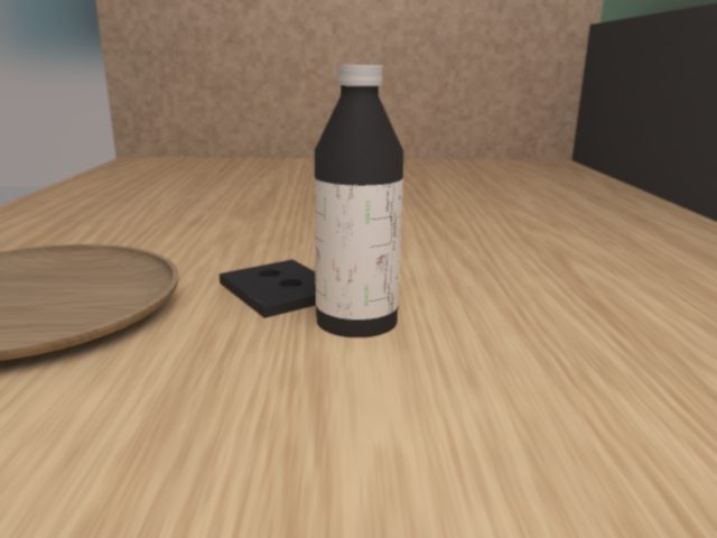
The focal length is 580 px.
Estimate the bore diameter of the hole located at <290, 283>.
0.021 m
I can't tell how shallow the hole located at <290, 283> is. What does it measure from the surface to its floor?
0.006 m
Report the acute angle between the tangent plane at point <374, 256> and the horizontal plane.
90°
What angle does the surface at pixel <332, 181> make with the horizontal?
89°
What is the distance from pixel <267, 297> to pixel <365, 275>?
0.101 m
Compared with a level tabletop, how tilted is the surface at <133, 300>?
0°
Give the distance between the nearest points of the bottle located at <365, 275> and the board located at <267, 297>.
0.010 m
